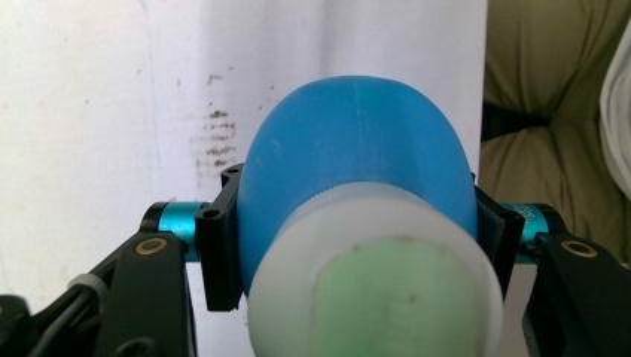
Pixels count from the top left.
How far from the camera would you say the spot at (469,115) is?
a. 0.499 meters
b. 0.163 meters
c. 0.285 meters
d. 0.873 meters
-> c.
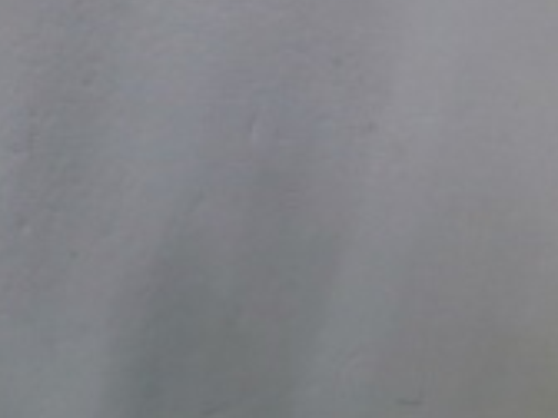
How far from the camera would you say the spot at (426,389) is?
a. 0.564 meters
b. 0.218 meters
c. 0.351 meters
d. 0.907 meters
-> b.
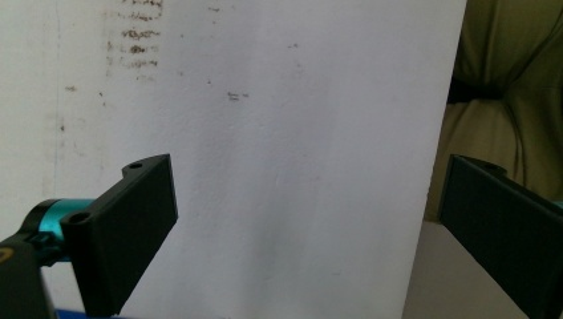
How far from the camera would you say the spot at (56,282) is?
a. 0.058 meters
b. 0.240 meters
c. 0.118 meters
-> b.
